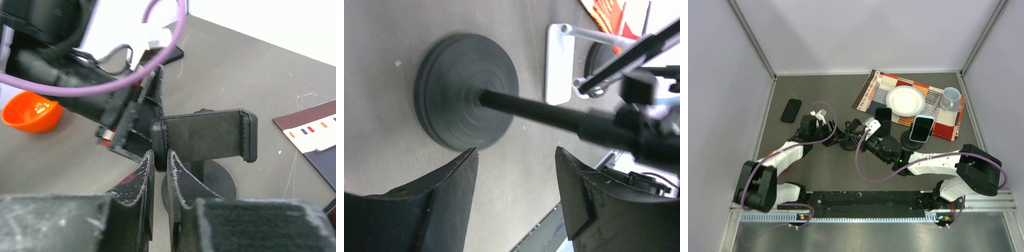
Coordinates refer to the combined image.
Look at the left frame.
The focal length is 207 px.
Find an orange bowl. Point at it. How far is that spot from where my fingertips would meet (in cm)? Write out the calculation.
Where the fingertips would meet: pixel (162, 155), depth ≈ 14.9 cm
Orange bowl: pixel (29, 110), depth ≈ 43.4 cm
Forward = object depth − fingertip depth = 43.4 − 14.9 = 28.5 cm
Right of the fingertips ≈ -29.2 cm
Down from the fingertips ≈ -5.7 cm
Straight-line distance = √(forward² + right² + down²) = √(28.5² + (-29.2)² + (-5.7)²) = 41.2 cm
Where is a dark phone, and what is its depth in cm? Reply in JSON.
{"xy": [175, 54], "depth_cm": 55.4}
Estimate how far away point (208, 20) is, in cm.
71.7
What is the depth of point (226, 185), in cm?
30.6
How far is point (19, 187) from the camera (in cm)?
35.3
